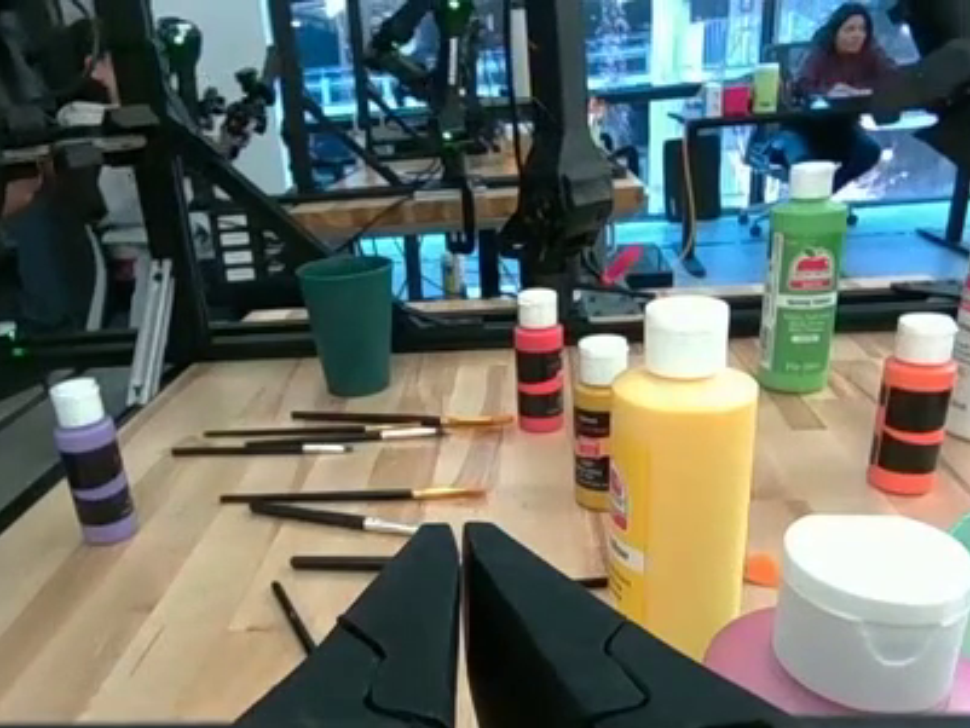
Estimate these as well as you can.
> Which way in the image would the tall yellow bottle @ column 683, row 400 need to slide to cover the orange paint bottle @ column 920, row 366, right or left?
right
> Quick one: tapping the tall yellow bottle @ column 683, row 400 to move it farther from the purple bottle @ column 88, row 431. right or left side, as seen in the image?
left
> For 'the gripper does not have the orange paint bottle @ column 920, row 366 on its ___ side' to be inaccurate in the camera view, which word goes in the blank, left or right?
right
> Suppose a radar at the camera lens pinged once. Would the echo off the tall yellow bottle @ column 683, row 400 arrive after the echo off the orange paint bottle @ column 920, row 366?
no
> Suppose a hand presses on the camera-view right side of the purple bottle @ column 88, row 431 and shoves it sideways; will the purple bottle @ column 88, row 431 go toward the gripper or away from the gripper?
away from the gripper
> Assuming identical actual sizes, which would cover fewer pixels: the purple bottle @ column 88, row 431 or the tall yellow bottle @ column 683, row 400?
the purple bottle
